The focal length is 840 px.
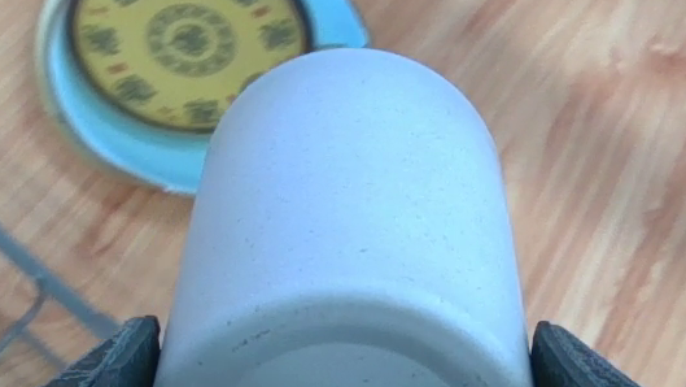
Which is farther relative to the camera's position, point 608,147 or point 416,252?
point 608,147

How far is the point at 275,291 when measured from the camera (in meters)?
0.13

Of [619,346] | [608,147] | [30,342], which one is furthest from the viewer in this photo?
[608,147]

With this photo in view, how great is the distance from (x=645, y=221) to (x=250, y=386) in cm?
51.6

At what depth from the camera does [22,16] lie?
54.5 cm

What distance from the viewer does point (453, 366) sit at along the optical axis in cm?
13.1

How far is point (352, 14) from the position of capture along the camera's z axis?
56.1 cm

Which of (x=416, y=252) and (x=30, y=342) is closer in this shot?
(x=416, y=252)

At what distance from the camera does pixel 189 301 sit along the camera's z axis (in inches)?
5.60

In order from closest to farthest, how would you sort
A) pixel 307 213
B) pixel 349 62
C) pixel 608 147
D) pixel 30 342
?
pixel 307 213
pixel 349 62
pixel 30 342
pixel 608 147

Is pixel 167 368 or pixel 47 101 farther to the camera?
pixel 47 101

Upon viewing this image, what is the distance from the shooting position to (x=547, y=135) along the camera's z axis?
0.60 meters

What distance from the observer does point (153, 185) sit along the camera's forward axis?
47.5 cm

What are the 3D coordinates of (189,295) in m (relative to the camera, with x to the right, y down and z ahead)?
(-0.026, 0.018, 0.144)

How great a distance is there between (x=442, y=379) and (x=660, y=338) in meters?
0.47

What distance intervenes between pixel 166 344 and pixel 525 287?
0.44m

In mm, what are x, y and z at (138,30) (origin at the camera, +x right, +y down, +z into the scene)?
(-127, -100, 531)

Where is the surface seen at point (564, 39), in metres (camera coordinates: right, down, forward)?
(0.169, -0.116, 0.647)

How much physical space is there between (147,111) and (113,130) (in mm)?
26

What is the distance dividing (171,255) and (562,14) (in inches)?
14.05

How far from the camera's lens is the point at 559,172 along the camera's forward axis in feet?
1.95

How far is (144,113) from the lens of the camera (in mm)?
498

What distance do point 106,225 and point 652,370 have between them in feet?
1.18
